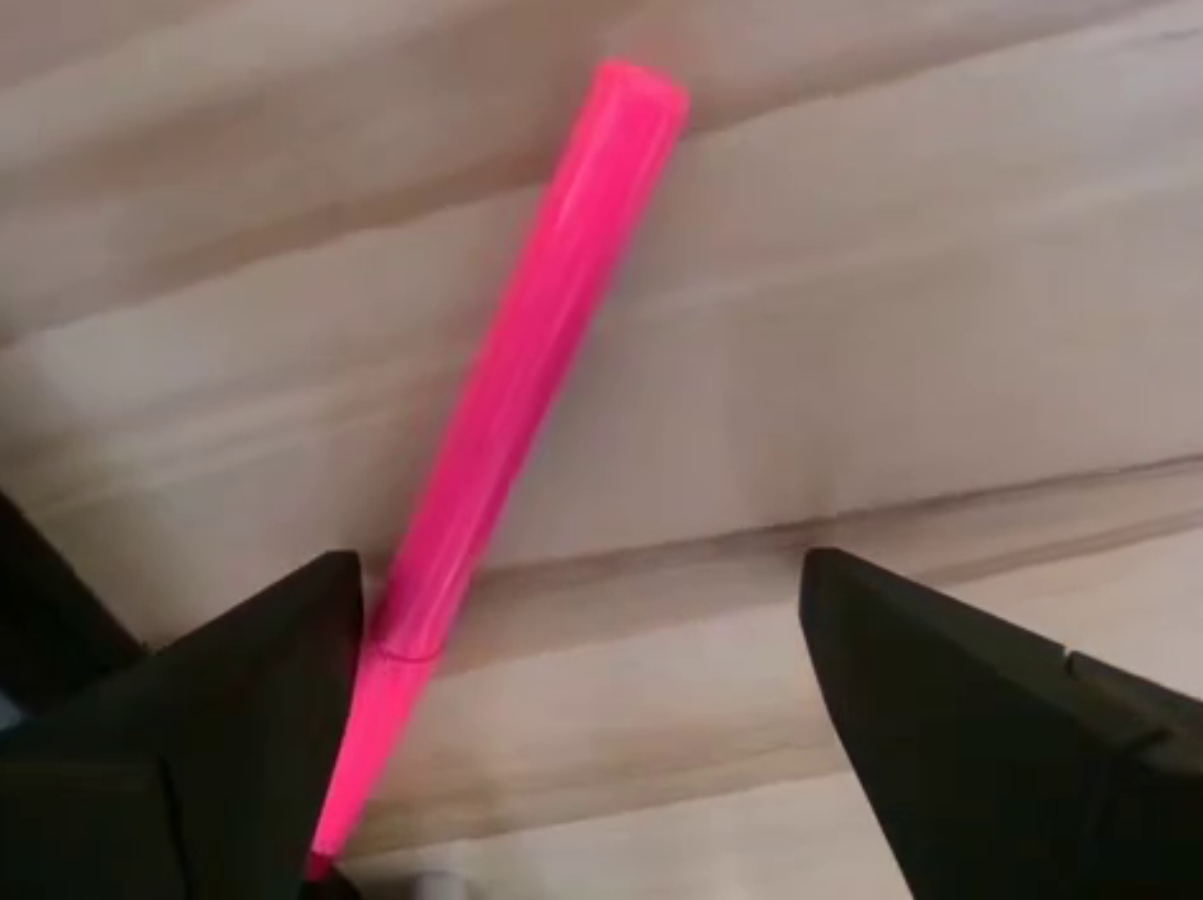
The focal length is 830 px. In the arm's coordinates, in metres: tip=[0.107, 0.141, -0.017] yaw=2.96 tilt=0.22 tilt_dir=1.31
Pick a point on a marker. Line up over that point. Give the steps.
Marker: at (509, 420)
Going straight down, the gripper lands at: (589, 561)
Error right in the image ≈ -0.010 m
Error up in the image ≈ 0.028 m
Image right, in the arm's axes = (cos(yaw), sin(yaw)) = (cos(2.96), sin(2.96)) = (-0.984, 0.181)
Image up, in the arm's axes = (-sin(yaw), cos(yaw)) = (-0.181, -0.984)
Move = error right · image right + error up · image up = -0.010 · (-0.984, 0.181) + 0.028 · (-0.181, -0.984) = (0.005, -0.029) m
Target = tip + move = (0.107, 0.141) + (0.005, -0.029) = (0.112, 0.112) m
Length of the move = √(0.005² + (-0.029)²) = 0.029 m
Lined up before the move (within 0.02 m)? 0.029 ≥ 0.02, so no
